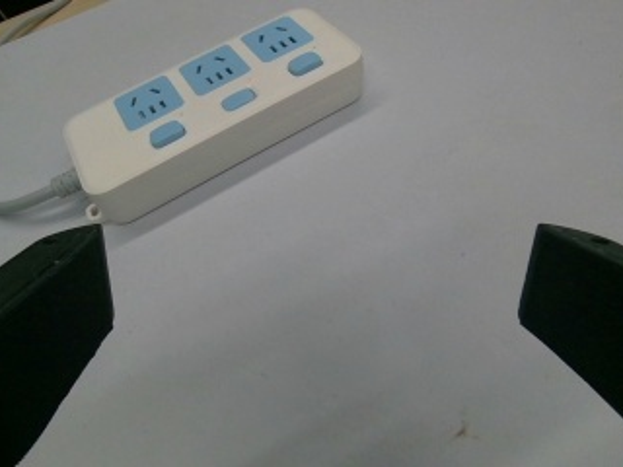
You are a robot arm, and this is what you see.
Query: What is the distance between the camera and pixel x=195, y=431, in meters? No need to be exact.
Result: It's roughly 0.16 m from the lens.
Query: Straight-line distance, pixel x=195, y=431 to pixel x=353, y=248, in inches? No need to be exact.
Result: Straight line: 4 in.
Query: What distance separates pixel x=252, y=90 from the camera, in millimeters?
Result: Somewhere near 225 mm.
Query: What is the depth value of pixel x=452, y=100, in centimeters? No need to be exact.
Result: Depth: 24 cm.
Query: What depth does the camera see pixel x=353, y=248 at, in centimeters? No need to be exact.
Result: Somewhere near 20 cm.
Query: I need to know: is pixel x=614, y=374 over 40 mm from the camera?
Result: yes
